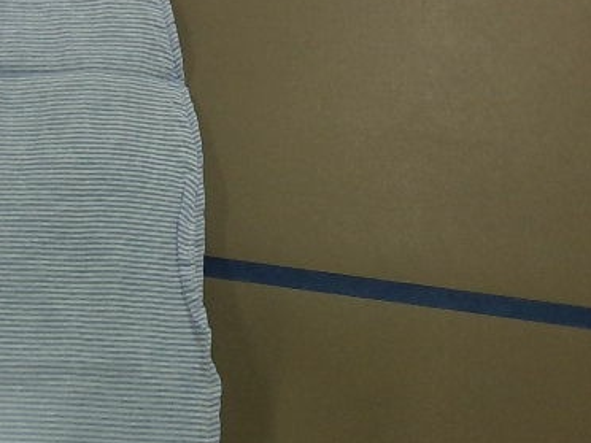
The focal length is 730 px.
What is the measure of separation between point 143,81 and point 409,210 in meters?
0.143

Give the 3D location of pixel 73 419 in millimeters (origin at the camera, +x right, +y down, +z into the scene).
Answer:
(-95, 86, 305)

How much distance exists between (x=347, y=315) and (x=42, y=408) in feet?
0.465

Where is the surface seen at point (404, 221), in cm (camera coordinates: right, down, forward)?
(5.0, 0.0, 35.2)

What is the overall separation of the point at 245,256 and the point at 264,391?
0.063 meters

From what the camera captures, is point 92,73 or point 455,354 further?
point 92,73

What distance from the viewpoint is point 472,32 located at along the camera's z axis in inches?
15.15

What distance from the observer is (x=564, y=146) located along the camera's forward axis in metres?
0.369

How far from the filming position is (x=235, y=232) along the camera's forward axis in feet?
1.135

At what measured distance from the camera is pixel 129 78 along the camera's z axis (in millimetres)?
360

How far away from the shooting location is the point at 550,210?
359 millimetres

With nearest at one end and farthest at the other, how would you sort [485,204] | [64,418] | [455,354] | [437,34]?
[64,418] < [455,354] < [485,204] < [437,34]

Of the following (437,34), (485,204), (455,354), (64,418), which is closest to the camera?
(64,418)

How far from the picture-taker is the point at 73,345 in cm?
31.3

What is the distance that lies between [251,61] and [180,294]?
0.125m

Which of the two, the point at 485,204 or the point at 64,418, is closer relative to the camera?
the point at 64,418

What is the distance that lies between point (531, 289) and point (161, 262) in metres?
0.169

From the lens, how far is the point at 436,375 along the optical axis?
33.1 centimetres

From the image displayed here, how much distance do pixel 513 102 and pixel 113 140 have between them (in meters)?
0.195

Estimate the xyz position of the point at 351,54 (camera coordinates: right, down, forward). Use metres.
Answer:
(0.027, -0.083, 0.377)

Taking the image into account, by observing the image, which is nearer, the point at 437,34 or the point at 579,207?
the point at 579,207

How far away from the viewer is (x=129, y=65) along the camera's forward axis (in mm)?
362

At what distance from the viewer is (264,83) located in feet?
1.213
